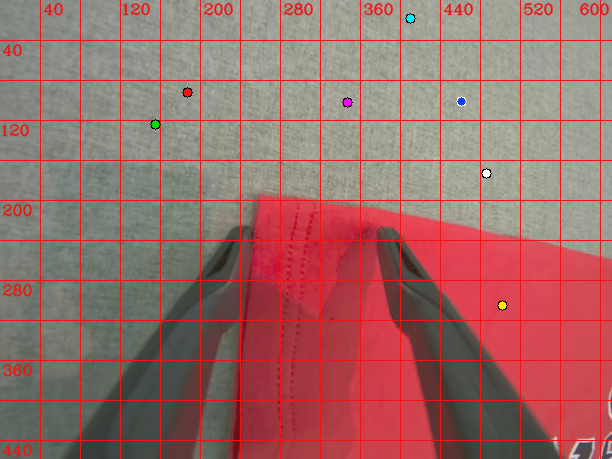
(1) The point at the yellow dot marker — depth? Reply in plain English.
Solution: Its depth is about 14.7cm.
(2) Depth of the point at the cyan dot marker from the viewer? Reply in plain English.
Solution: It's about 11.9cm away.
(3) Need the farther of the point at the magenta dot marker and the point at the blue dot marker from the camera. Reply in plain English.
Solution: The farther one is the point at the blue dot marker.
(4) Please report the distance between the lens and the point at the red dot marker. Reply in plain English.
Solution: About 8.9cm from the camera.
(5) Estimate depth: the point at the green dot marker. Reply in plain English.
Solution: 8.7cm from the camera.
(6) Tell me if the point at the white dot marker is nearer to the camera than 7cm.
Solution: no
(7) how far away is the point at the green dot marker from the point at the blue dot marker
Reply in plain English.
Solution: Roughly 11.9cm in a straight line.
